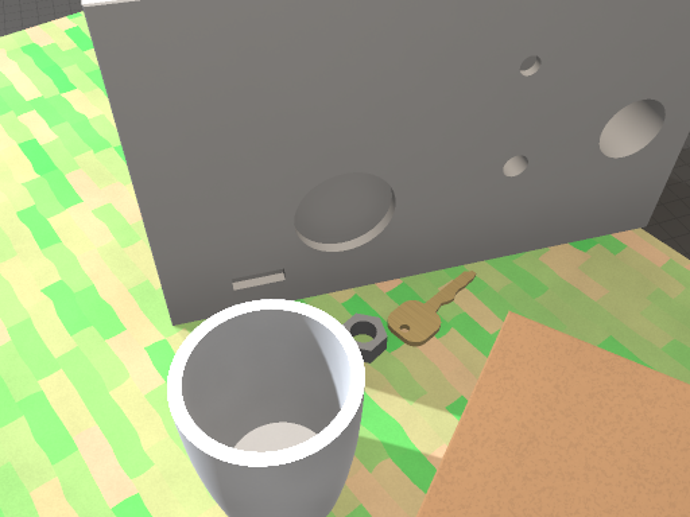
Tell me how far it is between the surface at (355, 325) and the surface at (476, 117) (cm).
8.9
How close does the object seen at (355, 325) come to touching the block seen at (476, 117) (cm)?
1.9
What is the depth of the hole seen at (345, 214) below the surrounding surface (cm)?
0.4
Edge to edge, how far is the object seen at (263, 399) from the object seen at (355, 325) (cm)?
3.0
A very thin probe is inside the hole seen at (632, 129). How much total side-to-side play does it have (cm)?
2.7
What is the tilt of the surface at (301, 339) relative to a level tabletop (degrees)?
88
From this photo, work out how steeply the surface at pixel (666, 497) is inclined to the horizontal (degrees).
23
